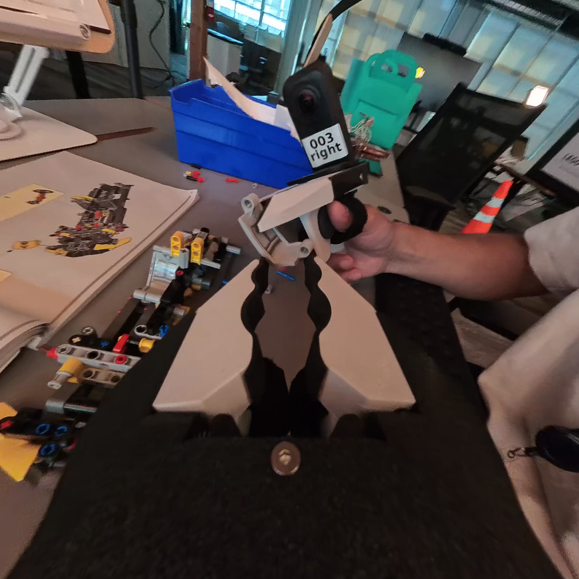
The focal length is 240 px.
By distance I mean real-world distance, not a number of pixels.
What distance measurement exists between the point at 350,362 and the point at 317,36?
1.562 m

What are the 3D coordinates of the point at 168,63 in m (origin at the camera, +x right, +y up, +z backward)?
(-2.251, 4.213, -4.528)

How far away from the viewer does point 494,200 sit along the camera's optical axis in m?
1.714

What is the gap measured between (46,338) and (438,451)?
0.766 ft

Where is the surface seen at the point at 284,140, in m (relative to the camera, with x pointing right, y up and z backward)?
(-0.008, 0.249, -0.405)

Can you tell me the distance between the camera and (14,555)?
4.23 inches

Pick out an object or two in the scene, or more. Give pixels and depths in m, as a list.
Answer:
- light grey curved Lego panel (271, 232): 0.149 m
- grey table (131, 147): 0.421 m
- partly built Lego chassis (175, 282): 0.194 m
- open instruction booklet (94, 225): 0.261 m
- blue plastic bin (232, 141): 0.408 m

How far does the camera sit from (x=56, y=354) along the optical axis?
0.490 feet

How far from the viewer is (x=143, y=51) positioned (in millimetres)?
4072

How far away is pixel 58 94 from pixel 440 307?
11.693 ft

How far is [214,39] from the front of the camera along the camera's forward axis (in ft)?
13.001

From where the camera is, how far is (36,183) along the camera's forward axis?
281mm

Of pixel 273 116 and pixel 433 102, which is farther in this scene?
pixel 433 102

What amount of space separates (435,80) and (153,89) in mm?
4775

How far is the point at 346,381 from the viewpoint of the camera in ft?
0.226

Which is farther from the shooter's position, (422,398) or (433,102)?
(433,102)

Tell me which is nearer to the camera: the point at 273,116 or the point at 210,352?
the point at 210,352

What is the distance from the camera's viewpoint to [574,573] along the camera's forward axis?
167 millimetres
